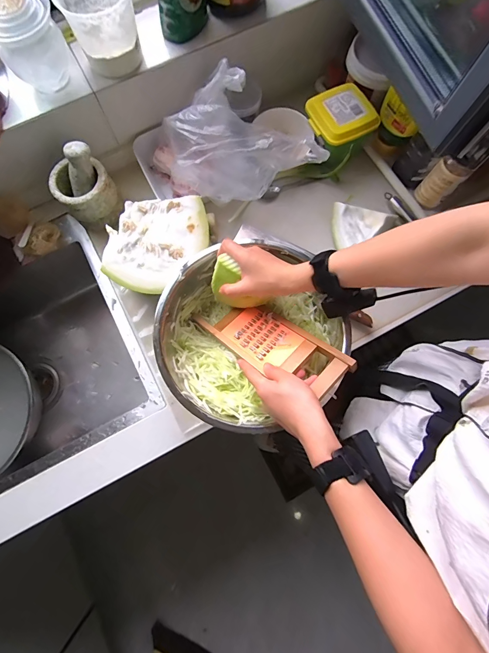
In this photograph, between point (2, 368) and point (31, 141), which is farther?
point (2, 368)

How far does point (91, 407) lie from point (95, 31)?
0.719 meters

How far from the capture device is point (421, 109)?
1.517 feet

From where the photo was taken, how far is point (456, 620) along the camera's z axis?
27.9 cm

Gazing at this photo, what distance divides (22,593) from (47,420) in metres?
0.515

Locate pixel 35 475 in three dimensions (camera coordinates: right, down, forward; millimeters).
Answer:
(-360, 252, 562)

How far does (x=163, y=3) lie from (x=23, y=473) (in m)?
0.823

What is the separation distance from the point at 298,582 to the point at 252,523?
0.980ft

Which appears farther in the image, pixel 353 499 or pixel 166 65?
pixel 166 65

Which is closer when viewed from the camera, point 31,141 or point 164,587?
point 31,141

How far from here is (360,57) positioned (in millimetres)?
605

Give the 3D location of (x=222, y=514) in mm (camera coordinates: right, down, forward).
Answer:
(-95, 778, 1416)

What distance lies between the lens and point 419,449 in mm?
401

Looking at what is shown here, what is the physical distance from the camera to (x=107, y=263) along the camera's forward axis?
20.46 inches

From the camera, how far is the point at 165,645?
3.841 feet

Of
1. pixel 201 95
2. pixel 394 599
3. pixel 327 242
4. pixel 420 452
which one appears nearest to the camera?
pixel 394 599

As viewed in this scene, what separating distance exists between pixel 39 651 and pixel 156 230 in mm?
1141

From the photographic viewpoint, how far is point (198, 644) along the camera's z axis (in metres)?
1.206

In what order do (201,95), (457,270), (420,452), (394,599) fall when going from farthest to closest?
(201,95), (420,452), (457,270), (394,599)

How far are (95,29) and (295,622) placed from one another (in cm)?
190.3

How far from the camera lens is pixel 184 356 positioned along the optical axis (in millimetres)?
548

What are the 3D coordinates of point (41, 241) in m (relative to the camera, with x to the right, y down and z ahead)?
(-0.404, -0.171, 0.627)

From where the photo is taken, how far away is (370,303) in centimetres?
44.9
